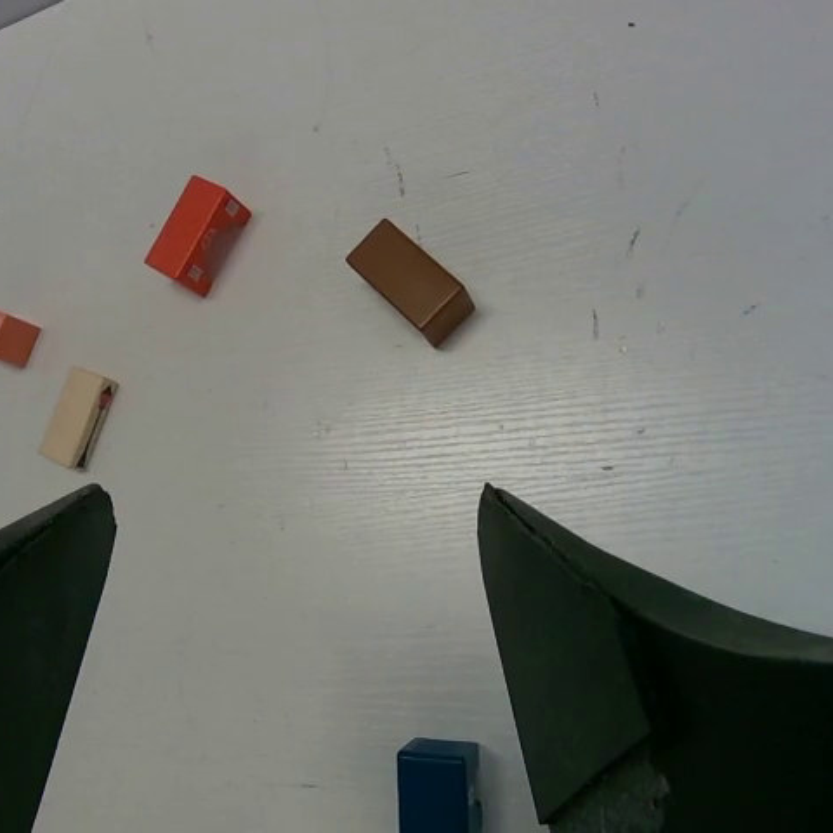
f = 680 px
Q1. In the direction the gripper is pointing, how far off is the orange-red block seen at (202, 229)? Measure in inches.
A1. 9.8 inches forward.

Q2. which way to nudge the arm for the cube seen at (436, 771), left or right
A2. Pretty sure it's right.

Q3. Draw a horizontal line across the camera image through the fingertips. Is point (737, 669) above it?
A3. No.

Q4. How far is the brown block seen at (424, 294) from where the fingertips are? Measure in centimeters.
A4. I'd put it at 20.0 centimeters.

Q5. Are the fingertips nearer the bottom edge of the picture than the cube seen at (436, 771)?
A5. No.

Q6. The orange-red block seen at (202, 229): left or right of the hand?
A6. Left, no doubt.

